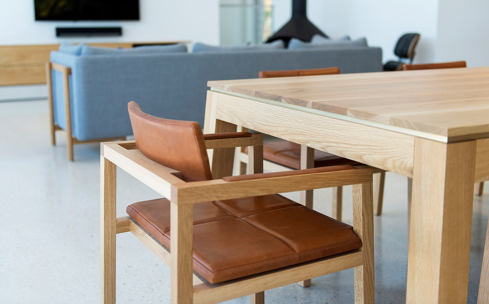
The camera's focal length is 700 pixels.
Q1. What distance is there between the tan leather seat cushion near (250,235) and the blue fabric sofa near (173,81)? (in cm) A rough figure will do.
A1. 283 centimetres

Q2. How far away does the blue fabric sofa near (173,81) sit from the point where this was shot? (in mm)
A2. 4461 millimetres

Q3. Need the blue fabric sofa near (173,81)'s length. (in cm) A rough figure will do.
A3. 209 centimetres

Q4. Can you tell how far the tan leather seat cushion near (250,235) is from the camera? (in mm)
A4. 1744 millimetres

